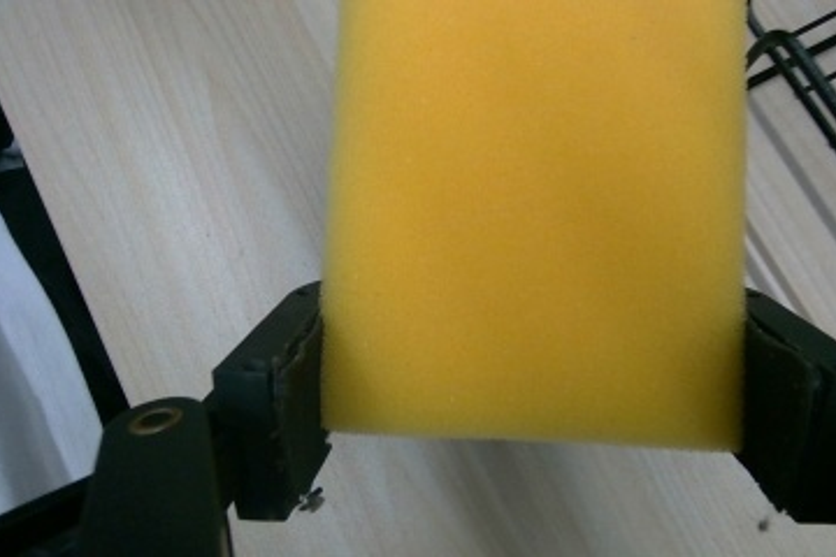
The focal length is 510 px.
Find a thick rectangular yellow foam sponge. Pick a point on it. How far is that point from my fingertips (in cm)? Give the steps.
Where the fingertips would meet: at (517, 307), depth: about 11.2 cm
Thick rectangular yellow foam sponge: at (535, 312), depth: about 7.6 cm
Forward = object depth - fingertip depth = 7.6 - 11.2 = -3.6 cm
Right of the fingertips: about 0.0 cm
Down from the fingertips: about -0.1 cm
Straight-line distance = sqrt(forward^2 + right^2 + down^2) = sqrt((-3.6)^2 + 0.0^2 + (-0.1)^2) = 3.6 cm
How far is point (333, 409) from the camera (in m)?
0.079
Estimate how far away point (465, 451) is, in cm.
16.5
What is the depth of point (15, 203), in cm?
20.0
